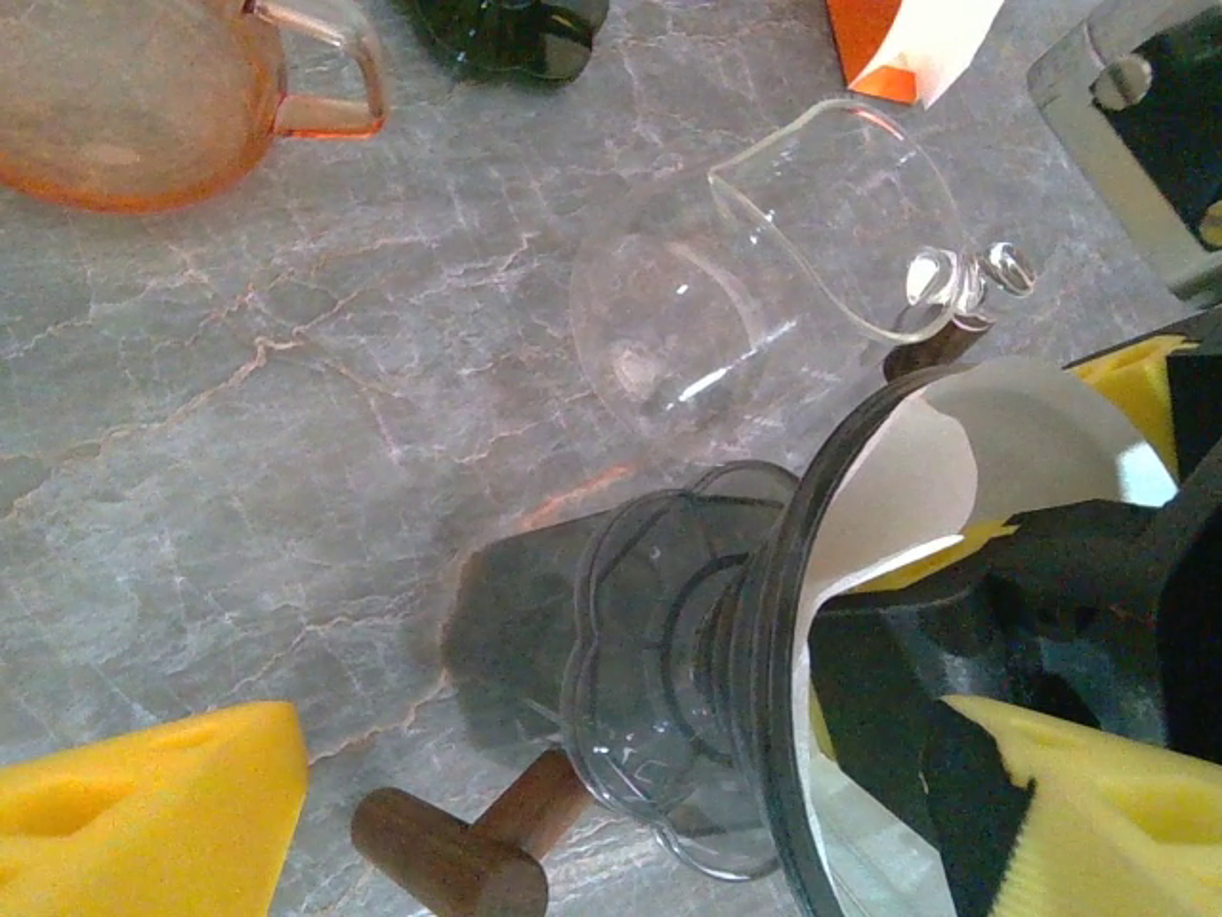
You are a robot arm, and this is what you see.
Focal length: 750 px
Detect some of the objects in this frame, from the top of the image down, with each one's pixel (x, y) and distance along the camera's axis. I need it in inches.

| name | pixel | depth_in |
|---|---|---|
| orange glass mug | [125, 106] | 9.1 |
| clear glass cup | [860, 155] | 9.1 |

